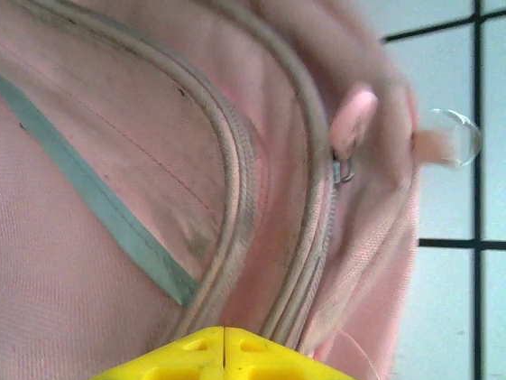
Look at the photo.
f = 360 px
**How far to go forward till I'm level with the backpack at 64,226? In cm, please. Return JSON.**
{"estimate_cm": 6.7}

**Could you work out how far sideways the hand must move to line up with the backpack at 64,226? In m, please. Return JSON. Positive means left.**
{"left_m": 0.067}

